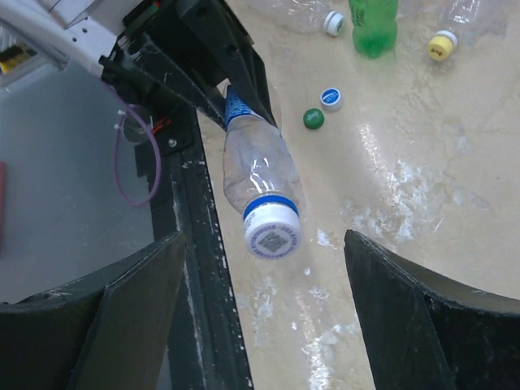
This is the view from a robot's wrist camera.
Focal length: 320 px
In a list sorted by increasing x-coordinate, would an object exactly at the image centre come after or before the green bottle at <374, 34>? before
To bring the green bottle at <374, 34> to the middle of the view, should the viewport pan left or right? right
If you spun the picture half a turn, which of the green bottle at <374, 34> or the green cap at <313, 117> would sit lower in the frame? the green bottle
